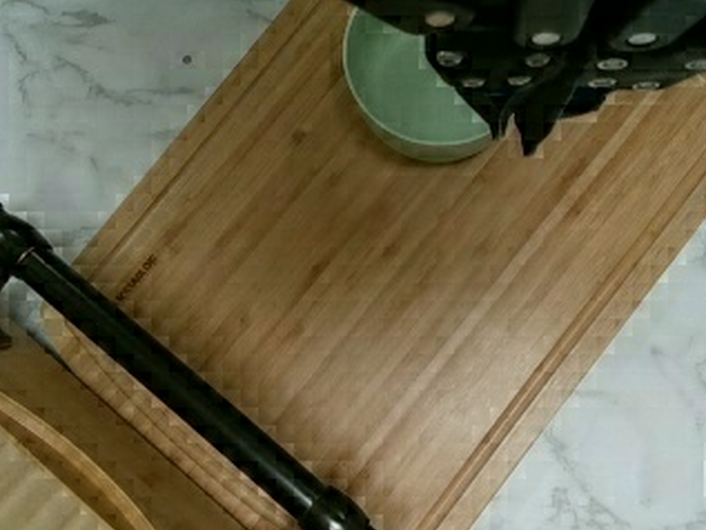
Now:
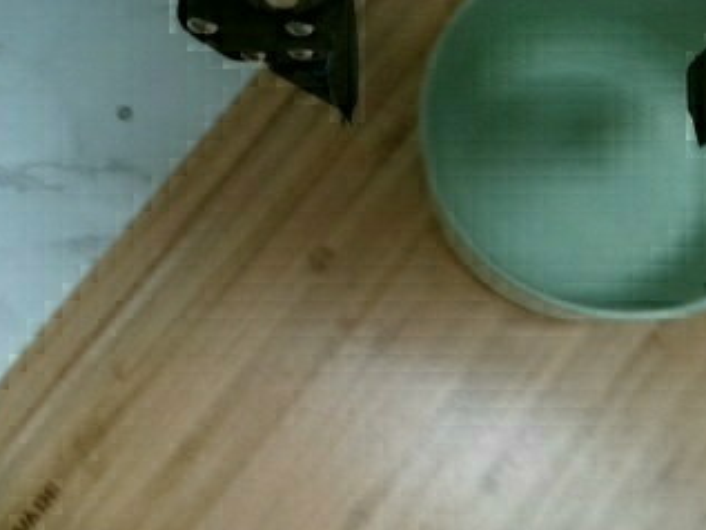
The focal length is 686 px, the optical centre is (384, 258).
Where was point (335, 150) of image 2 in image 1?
[306, 76]
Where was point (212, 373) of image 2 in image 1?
[239, 197]
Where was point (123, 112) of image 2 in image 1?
[186, 59]
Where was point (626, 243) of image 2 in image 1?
[467, 124]
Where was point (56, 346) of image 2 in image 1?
[153, 184]
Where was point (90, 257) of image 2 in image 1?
[168, 141]
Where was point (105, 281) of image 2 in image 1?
[179, 149]
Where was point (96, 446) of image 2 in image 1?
[176, 236]
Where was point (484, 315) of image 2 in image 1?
[388, 165]
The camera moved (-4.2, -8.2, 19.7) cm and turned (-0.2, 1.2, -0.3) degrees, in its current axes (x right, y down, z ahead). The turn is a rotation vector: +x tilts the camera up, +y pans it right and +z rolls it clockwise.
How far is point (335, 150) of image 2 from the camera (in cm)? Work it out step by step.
Same point in image 1: (306, 76)
Lens distortion: small
Corrected for the turn = (306, 76) rotated by (0.2, -1.2, 0.3) degrees = (292, 73)
Shift in y = 73 − 150 = -77 px
Pixels from centre = 73 − 258 = -185 px
Depth = (focal length × move down − pixels from centre × move ahead) ÷ shift = (686 × (-8.2) − (-185) × 19.7) ÷ (-77) = (-5625.2 − (-3644.5)) ÷ (-77) = -1980.7 ÷ (-77) = 25.7 cm
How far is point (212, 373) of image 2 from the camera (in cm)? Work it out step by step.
Same point in image 1: (239, 197)
Lens distortion: small
Corrected for the turn = (239, 197) rotated by (0.2, -1.2, 0.3) degrees = (224, 193)
Shift in y = 193 − 373 = -180 px
Pixels from centre = 193 − 258 = -65 px
Depth = (focal length × move down − pixels from centre × move ahead) ÷ shift = (686 × (-8.2) − (-65) × 19.7) ÷ (-180) = (-5625.2 − (-1280.5)) ÷ (-180) = -4344.7 ÷ (-180) = 24.1 cm
